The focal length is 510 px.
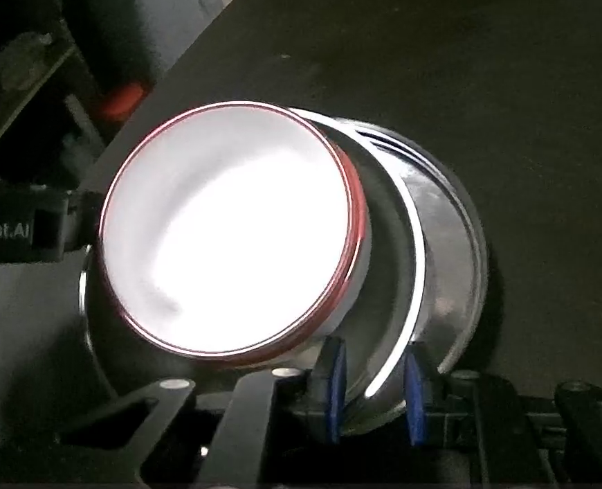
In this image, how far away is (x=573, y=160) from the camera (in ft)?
0.877

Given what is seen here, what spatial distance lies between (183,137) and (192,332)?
6.7cm

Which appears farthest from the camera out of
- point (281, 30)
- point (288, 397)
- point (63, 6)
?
point (63, 6)

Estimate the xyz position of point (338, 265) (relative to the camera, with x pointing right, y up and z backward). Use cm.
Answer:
(1.1, -0.6, -15.0)

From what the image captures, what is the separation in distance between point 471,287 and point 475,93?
17.0 cm

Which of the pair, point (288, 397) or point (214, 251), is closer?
point (288, 397)

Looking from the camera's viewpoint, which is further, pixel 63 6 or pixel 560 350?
pixel 63 6

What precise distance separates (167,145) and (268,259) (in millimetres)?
55

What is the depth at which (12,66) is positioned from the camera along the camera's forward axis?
3.380 feet

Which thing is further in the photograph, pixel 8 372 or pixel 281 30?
pixel 281 30

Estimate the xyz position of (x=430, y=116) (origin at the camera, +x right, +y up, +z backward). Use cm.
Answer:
(7.8, 7.9, -30.2)

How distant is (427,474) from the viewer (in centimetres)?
19.6

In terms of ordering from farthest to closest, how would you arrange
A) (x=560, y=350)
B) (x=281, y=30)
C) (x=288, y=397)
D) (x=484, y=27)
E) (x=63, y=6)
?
(x=63, y=6), (x=281, y=30), (x=484, y=27), (x=560, y=350), (x=288, y=397)

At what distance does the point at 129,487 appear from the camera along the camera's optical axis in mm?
58

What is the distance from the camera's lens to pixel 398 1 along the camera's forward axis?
1.229ft

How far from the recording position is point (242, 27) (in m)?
0.386

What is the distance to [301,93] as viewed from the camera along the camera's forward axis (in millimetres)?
331

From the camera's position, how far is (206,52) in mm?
374

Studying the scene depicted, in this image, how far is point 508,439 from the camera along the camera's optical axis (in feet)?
0.223

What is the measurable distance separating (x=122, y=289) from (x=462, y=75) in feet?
0.850

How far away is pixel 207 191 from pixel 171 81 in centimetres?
22.1

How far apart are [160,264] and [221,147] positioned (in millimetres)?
45

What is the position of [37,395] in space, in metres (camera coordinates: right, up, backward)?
(-0.146, -0.082, -0.246)
